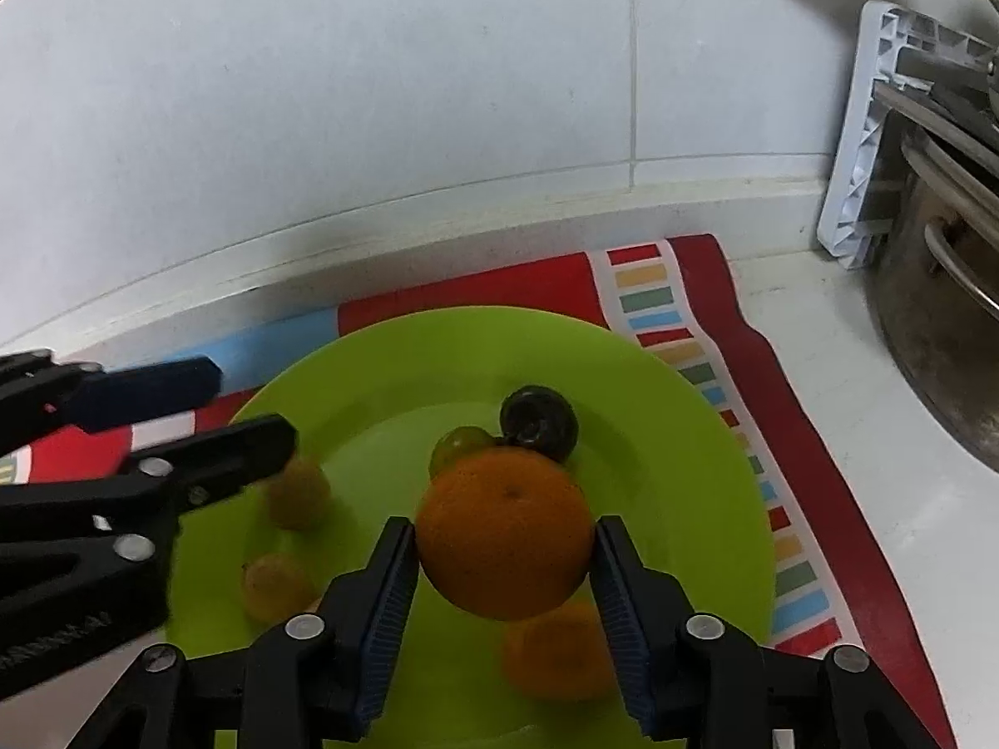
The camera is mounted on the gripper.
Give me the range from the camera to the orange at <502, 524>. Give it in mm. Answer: 104mm
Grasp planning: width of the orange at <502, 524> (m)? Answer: 0.039m
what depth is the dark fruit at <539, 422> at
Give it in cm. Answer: 17.7cm
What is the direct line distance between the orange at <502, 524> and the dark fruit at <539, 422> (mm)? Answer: 75mm
